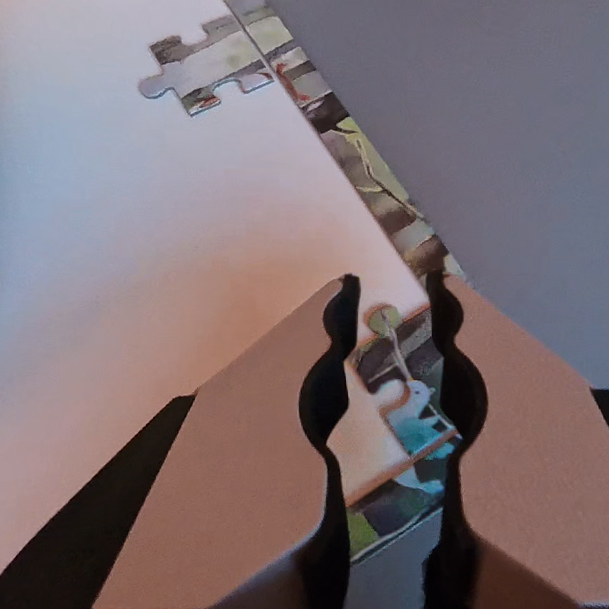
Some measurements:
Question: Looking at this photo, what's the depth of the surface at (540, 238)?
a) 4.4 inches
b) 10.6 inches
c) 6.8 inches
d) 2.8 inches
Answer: c) 6.8 inches

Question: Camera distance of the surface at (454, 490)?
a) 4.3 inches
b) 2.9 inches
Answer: b) 2.9 inches

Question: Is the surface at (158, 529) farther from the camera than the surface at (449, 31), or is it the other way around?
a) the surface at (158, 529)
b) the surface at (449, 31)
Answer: b) the surface at (449, 31)

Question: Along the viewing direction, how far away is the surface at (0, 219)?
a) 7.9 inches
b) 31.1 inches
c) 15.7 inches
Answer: a) 7.9 inches

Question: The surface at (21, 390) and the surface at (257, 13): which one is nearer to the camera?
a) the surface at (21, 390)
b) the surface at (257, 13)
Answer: a) the surface at (21, 390)

